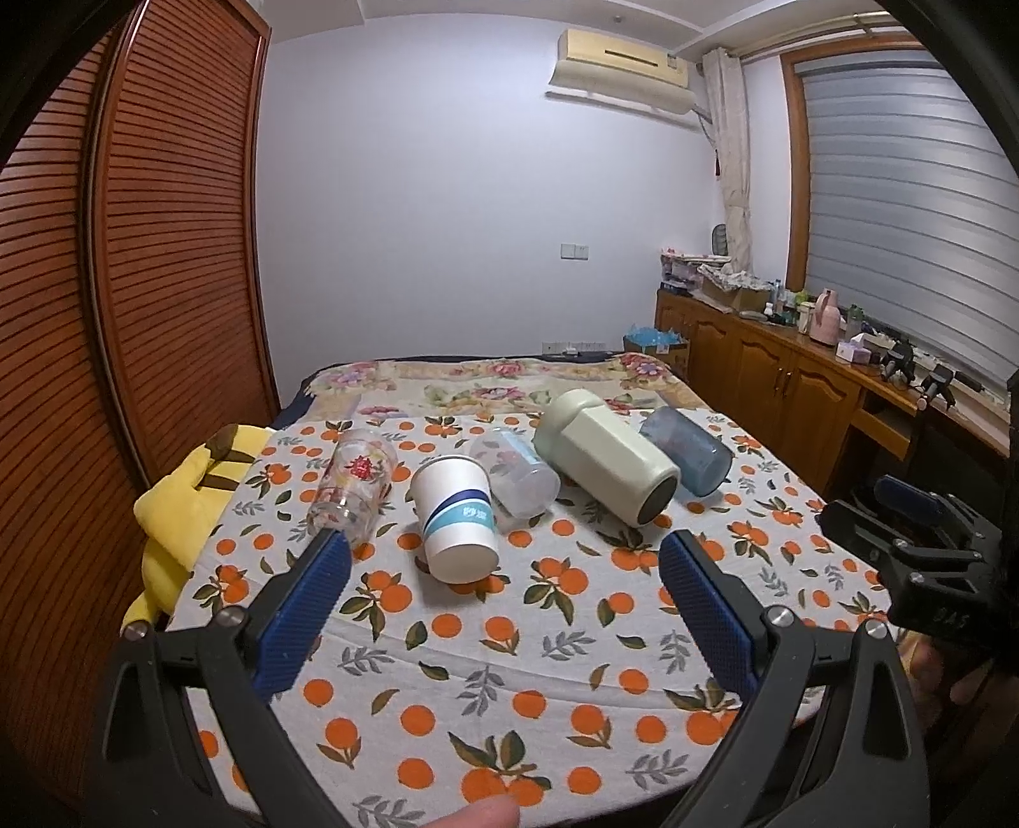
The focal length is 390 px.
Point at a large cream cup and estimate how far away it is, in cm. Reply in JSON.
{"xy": [604, 465], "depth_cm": 33.6}
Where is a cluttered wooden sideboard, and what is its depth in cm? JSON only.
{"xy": [795, 383], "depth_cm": 129.4}
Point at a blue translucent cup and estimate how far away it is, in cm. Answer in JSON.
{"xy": [687, 456], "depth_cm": 37.9}
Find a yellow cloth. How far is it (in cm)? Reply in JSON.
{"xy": [185, 504], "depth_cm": 41.2}
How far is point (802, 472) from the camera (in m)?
1.293
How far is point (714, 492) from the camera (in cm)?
39.6
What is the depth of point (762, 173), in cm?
159.0
